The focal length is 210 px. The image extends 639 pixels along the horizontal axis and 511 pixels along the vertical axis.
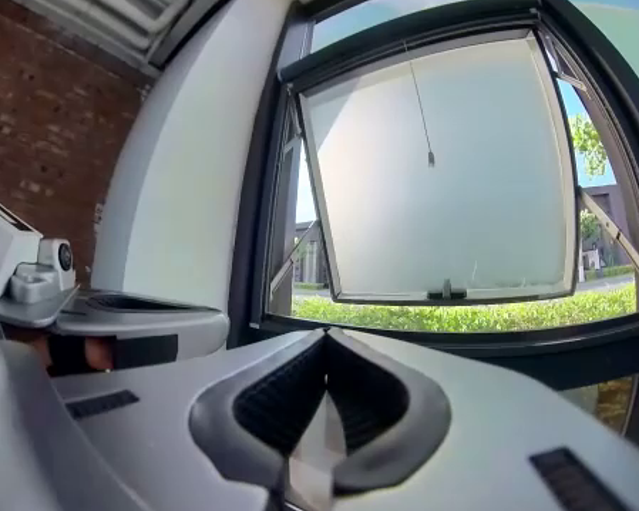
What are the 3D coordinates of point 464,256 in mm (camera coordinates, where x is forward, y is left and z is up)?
(573, -435, -15)

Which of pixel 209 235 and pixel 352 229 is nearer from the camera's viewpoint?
pixel 209 235

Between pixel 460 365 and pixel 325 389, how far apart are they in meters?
0.073

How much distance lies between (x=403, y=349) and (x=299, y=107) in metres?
0.782

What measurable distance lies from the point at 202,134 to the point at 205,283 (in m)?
0.354

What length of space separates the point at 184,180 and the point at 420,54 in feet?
2.409

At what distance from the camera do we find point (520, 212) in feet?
1.504

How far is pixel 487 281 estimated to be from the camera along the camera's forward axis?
0.556 m

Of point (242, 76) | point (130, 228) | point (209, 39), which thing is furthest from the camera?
point (242, 76)

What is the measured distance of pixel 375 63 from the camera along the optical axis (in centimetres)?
48.4

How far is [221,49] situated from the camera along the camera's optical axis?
429 mm

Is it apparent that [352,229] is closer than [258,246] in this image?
No

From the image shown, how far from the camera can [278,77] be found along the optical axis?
0.591 m

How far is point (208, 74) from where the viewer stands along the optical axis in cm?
41.6

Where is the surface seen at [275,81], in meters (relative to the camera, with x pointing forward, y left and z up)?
(0.588, 0.160, 0.586)

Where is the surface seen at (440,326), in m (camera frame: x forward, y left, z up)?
(1.144, -0.695, -0.432)

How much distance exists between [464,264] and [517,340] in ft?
1.259

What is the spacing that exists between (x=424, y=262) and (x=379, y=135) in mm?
427

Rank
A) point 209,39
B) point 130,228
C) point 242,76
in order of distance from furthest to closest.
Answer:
point 242,76
point 209,39
point 130,228

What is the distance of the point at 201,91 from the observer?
40.9cm

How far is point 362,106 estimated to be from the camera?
22.98 inches

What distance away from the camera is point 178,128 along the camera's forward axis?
1.247ft

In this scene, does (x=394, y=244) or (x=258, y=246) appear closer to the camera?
(x=258, y=246)
